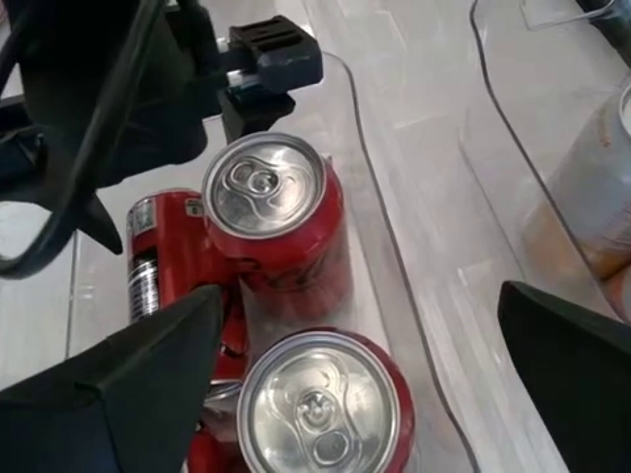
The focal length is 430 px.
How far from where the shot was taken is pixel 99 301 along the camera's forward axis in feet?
1.04

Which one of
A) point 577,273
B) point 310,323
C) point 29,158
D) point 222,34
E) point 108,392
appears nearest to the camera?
point 108,392

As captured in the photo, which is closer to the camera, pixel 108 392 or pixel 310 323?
pixel 108 392

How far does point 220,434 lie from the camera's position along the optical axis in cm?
17.9

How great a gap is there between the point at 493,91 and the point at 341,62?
13.7 cm

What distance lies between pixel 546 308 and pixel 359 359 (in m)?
0.08

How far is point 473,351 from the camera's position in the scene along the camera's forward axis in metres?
0.27

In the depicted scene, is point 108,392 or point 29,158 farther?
point 29,158

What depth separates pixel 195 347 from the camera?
0.09 meters

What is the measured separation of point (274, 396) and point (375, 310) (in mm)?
149

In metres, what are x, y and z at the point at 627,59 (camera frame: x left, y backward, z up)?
(-0.263, -0.348, 0.149)

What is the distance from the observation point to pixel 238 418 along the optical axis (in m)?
0.15

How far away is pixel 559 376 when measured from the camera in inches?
3.22

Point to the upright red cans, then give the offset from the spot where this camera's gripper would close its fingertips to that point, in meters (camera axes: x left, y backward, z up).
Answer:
(267, 197), offset (0.035, -0.081, 0.036)

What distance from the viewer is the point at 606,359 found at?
70 millimetres

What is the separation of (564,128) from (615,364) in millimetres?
320

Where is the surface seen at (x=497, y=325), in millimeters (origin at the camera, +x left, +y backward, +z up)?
(-119, -275, -58)

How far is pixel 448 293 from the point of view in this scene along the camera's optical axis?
11.34 inches
